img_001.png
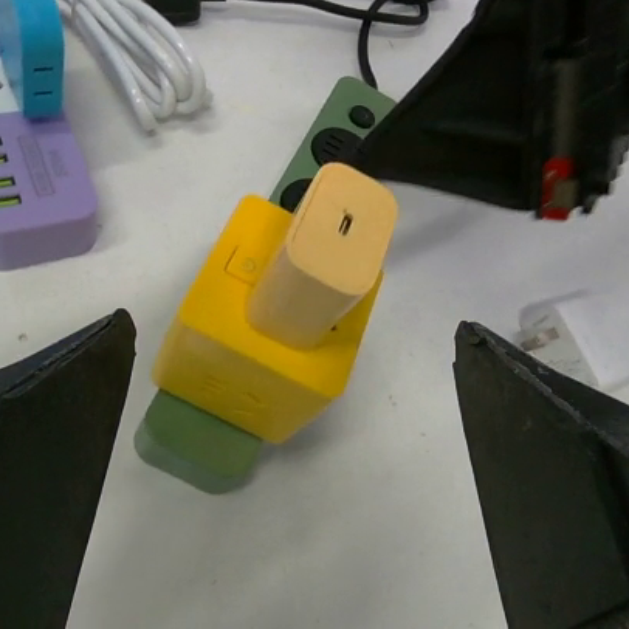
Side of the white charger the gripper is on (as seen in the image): left
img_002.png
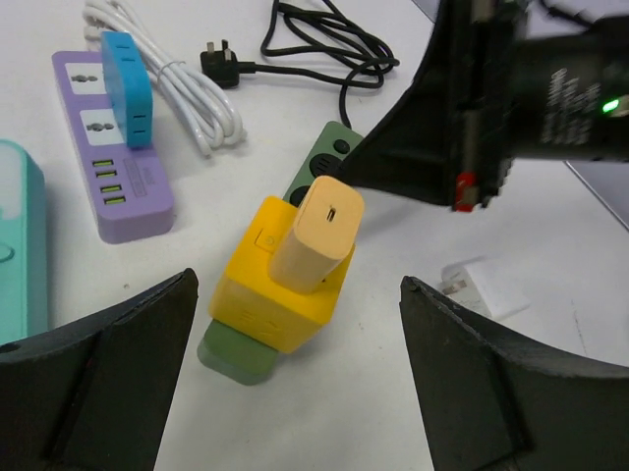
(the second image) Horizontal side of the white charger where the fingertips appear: left
